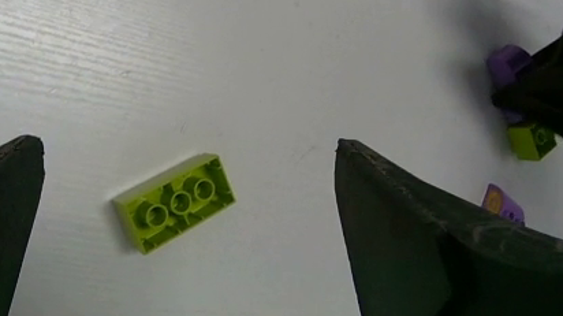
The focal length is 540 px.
(1) To grab the small lime square brick at 533,140, should the gripper head left or right in the camera's view?
Solution: Right
(2) After applying np.flipud to the image, which would appear higher, the small lime square brick at 533,140 or the purple plastic brick at 509,60?
Solution: The small lime square brick
